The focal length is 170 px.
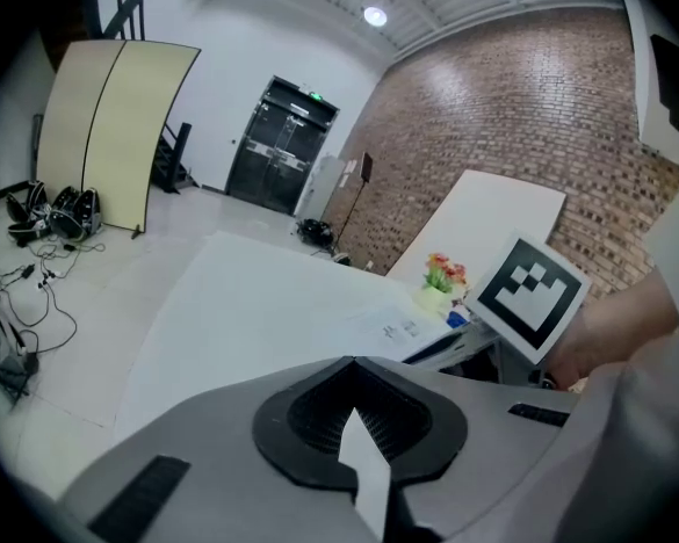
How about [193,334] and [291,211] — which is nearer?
[193,334]

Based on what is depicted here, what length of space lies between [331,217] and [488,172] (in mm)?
3005

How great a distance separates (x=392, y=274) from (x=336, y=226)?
2.210 metres

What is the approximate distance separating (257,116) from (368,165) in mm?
3442

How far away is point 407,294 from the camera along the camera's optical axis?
59.4cm

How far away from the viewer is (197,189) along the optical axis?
332.1cm

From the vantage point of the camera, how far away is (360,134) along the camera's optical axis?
3.543 meters

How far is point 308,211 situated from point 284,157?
67.32 inches

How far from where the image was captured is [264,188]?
4.255m

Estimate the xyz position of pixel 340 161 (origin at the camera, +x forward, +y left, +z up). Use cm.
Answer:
(369.5, -0.2, 255.5)

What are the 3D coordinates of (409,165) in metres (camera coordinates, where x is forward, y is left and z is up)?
(1.983, -0.895, 1.396)

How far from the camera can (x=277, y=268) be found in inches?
14.67

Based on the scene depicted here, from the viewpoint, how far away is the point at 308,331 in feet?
0.818

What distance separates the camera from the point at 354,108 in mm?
3801

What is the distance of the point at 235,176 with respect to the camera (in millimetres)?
3831

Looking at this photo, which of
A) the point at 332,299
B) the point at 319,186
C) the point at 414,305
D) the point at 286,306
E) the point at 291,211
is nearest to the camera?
the point at 286,306

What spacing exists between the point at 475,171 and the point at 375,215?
1.393 metres

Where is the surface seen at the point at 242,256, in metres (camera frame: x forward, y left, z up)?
(0.344, 0.204, 0.030)

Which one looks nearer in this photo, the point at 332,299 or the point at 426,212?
the point at 332,299

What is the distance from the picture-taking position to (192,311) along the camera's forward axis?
0.591 feet

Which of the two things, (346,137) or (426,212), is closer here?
(426,212)

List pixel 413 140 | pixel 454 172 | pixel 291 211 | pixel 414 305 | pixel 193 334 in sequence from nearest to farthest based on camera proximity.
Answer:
pixel 193 334 < pixel 414 305 < pixel 454 172 < pixel 413 140 < pixel 291 211

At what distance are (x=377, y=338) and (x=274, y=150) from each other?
5.131 meters
